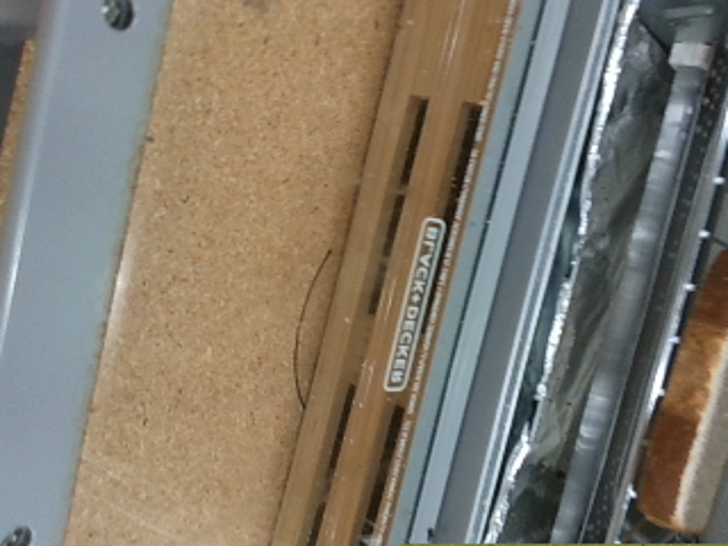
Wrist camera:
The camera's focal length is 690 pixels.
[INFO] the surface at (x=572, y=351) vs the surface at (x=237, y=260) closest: the surface at (x=237, y=260)
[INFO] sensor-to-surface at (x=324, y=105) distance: 26.6cm
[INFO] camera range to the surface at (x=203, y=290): 24.2cm
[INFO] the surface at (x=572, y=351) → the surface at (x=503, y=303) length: 11.3cm
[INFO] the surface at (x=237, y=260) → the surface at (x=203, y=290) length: 1.7cm
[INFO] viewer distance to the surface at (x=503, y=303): 26.0cm
